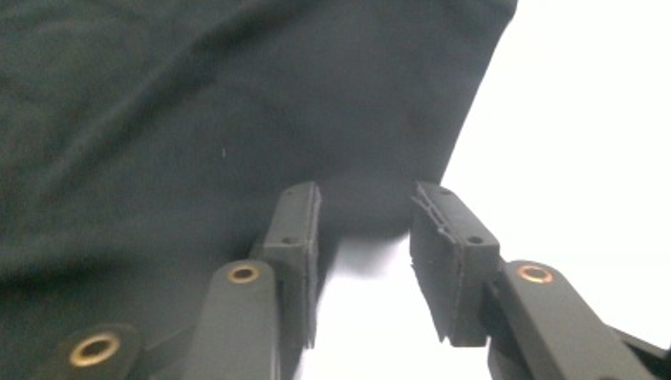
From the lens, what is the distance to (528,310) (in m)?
0.060

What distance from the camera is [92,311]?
115 millimetres

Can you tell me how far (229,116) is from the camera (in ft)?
0.529

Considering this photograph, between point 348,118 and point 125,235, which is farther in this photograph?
point 348,118

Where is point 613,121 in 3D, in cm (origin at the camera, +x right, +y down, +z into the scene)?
(13.1, -3.2, 17.7)

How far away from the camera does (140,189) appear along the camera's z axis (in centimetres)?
14.1

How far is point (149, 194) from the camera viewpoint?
140mm

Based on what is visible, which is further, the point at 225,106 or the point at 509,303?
the point at 225,106

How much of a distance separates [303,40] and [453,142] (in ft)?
0.279

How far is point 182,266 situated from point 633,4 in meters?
0.276

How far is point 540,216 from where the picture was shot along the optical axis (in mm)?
156

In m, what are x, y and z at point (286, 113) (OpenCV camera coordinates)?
(-0.021, -0.033, 0.162)

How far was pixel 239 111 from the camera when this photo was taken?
0.531 ft

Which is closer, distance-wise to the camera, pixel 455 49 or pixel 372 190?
pixel 372 190

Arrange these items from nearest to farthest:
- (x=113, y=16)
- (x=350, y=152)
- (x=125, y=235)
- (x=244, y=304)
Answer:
(x=244, y=304), (x=125, y=235), (x=350, y=152), (x=113, y=16)

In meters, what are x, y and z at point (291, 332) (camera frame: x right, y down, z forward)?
(-0.008, 0.026, 0.069)

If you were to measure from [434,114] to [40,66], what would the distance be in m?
0.184

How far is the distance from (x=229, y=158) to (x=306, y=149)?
0.032m

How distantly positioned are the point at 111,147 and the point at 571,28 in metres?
0.239

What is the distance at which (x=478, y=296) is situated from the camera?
0.240ft

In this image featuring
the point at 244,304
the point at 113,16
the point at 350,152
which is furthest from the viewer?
the point at 113,16

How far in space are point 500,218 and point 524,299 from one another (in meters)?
0.099

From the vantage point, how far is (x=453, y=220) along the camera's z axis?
81 mm
